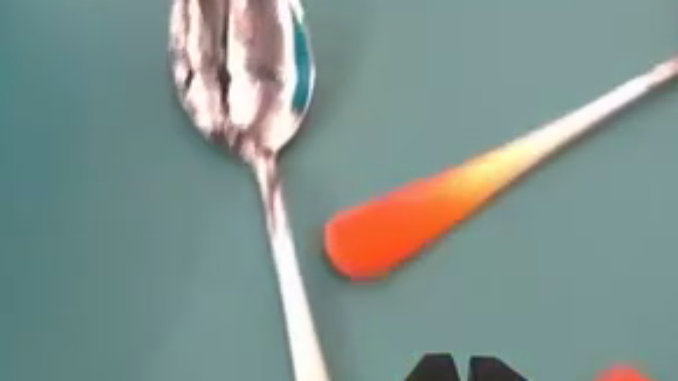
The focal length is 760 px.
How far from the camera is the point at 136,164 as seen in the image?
7.31 inches

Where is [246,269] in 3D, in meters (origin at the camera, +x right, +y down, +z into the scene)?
(-0.021, 0.018, 0.174)

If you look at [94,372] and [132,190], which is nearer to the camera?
[94,372]

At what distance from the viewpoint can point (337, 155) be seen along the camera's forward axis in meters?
0.189

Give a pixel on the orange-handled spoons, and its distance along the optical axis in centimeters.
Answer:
(253, 85), 17.8 centimeters

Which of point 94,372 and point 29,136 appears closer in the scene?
point 94,372

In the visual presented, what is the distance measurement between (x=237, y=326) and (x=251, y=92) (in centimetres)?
5.3

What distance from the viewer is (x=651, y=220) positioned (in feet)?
0.599

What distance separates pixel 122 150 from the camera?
0.187 m

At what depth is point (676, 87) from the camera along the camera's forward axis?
7.90 inches

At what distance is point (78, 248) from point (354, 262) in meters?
0.062

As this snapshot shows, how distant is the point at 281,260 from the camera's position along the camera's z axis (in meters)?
0.174

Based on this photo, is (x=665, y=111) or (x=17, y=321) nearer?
(x=17, y=321)

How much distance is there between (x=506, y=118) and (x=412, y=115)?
0.024 m

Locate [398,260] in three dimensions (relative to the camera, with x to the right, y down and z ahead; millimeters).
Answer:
(14, 16, 175)

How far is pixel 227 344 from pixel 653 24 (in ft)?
0.476

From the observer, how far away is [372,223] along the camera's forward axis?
0.179 metres

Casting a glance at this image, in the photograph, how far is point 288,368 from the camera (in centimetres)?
16.4
